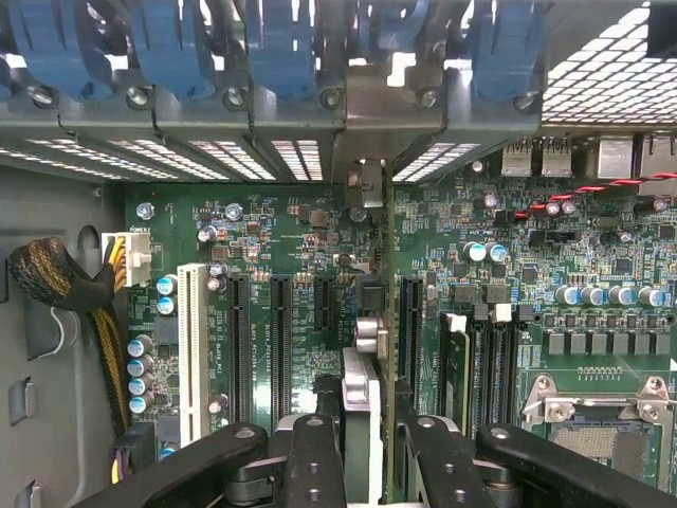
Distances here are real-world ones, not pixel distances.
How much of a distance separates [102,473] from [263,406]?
79mm

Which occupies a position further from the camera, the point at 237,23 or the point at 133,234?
the point at 133,234

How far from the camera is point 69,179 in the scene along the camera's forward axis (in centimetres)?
16.5

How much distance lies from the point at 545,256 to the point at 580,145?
53 mm

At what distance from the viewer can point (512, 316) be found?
7.54 inches

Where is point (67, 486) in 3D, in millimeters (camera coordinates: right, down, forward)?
(-110, 92, 167)

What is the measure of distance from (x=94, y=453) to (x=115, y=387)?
2.9cm

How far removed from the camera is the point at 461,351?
0.576ft

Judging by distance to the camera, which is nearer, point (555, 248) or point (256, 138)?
point (256, 138)

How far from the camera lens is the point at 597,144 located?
0.561 feet

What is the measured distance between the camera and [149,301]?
0.655ft

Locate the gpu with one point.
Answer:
(362, 418)

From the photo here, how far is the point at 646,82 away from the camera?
117 millimetres

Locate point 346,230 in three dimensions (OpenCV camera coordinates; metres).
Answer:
(0.004, -0.014, 0.198)

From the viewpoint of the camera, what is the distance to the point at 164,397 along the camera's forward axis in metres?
0.202

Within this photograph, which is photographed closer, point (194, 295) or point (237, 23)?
point (237, 23)

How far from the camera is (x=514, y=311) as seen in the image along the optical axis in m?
0.193

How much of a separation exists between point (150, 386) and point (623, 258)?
0.237 m

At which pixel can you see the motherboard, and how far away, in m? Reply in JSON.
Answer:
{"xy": [264, 228], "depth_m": 0.198}
